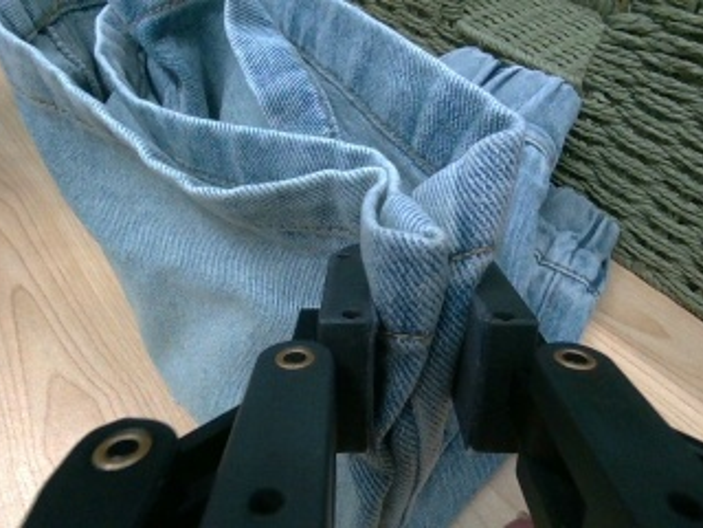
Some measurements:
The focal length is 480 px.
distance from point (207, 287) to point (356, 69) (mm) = 83
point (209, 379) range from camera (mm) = 154
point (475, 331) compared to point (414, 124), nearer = point (475, 331)
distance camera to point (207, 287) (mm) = 141
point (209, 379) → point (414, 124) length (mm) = 102
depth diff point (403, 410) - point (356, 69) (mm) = -66
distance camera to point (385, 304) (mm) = 81
